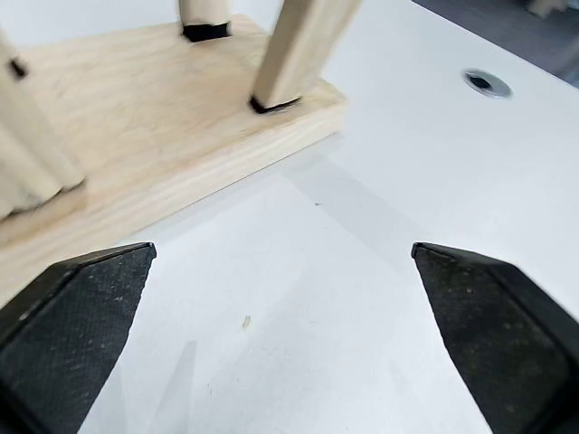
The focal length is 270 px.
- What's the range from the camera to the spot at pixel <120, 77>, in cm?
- Roughly 16 cm from the viewpoint.
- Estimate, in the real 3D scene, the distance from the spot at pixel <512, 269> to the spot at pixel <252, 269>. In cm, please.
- approx 11 cm
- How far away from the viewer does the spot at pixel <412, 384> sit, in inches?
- Looks like 5 in.
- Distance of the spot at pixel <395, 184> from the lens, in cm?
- That's 20 cm.
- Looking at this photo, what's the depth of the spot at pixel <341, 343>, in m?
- 0.13 m or so.
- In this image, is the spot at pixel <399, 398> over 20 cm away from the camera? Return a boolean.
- False
